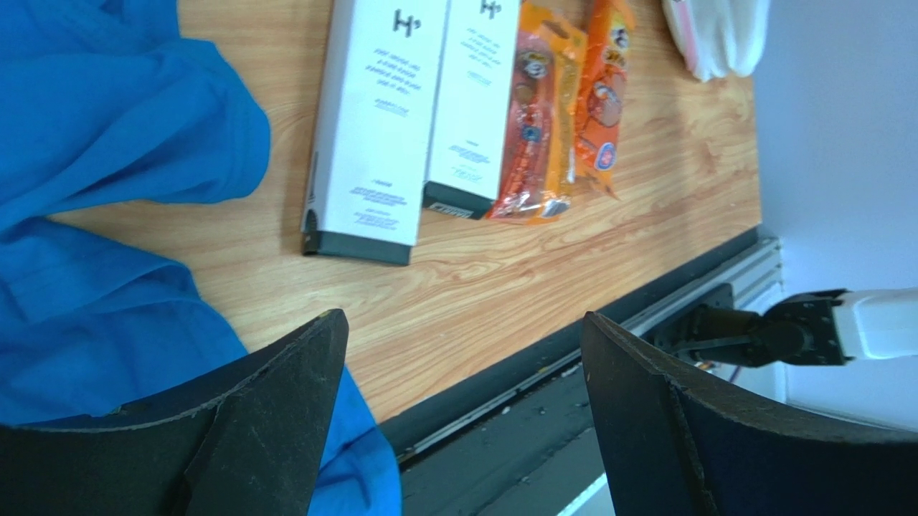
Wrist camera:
> Does hugging the right side of the frame give more or less clearance from the blue cloth at pixel x=135, y=122 than hugging the left side?
more
> To put the blue cloth at pixel x=135, y=122 dead centre, is aiming the camera a bit more to the right the correct fix?
no
